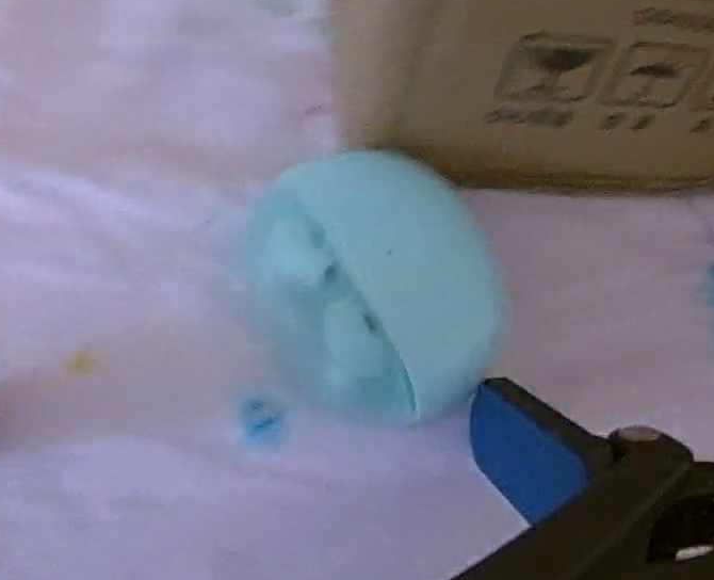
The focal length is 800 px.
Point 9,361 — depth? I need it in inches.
Approx. 5.9 in
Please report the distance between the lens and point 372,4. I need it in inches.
Approx. 5.7 in
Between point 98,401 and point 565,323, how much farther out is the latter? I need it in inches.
Approx. 1.1 in
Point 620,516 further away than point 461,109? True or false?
False
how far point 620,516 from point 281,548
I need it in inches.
Approx. 3.1 in
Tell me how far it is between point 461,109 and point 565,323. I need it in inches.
Approx. 2.1 in
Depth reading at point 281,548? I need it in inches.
Approx. 5.7 in
